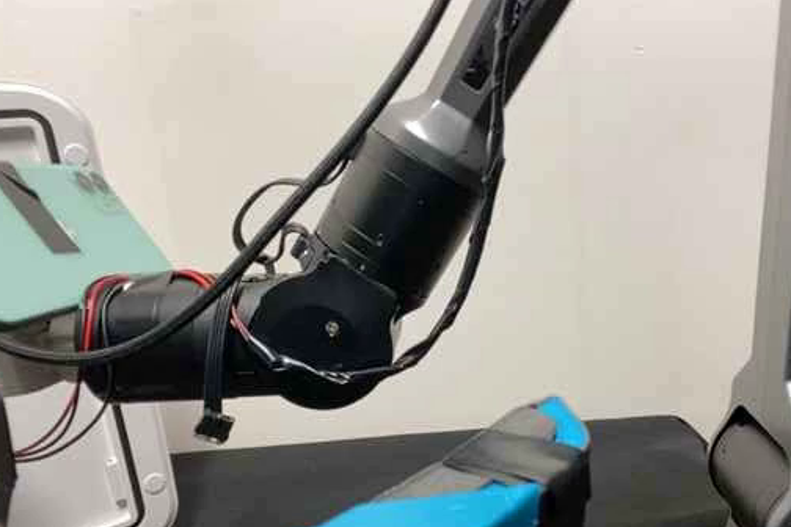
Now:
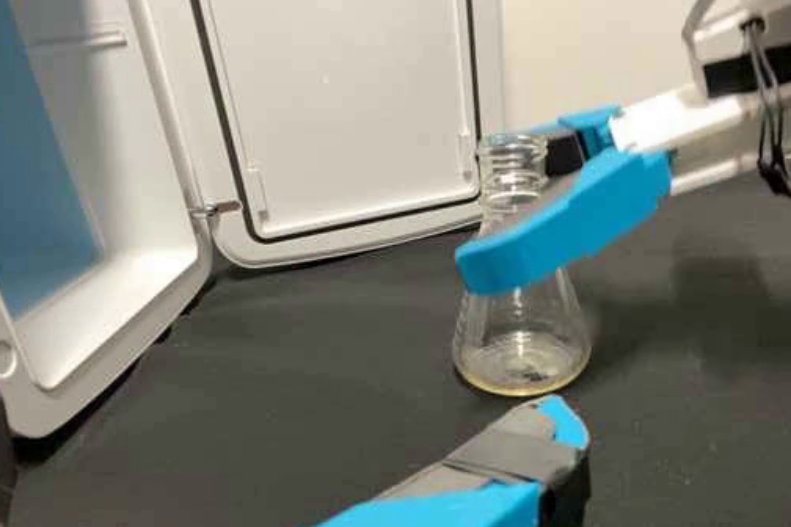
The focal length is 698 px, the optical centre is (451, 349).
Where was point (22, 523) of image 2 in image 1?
out of view
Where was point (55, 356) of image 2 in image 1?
out of view
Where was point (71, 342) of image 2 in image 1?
out of view
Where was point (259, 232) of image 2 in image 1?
out of view
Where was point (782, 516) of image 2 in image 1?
out of view
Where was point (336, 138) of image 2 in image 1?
out of view
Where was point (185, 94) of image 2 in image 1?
out of view
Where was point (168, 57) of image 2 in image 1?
out of view
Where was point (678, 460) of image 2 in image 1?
out of view
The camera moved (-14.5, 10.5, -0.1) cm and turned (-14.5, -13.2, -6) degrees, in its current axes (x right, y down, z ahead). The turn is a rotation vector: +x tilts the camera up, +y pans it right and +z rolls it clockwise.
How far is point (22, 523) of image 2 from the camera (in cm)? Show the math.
Match in image 1: out of view, so can't triangulate
Depth by eye ≈ 33.1 cm
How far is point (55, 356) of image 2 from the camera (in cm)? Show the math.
Match in image 1: out of view, so can't triangulate
Depth by eye ≈ 41.5 cm
